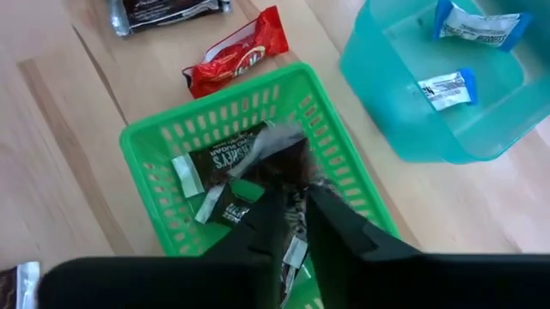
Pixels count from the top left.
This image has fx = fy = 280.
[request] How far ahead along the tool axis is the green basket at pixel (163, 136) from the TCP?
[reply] 2.2 inches
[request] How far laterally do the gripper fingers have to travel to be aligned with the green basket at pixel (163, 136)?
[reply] 2.9 inches left
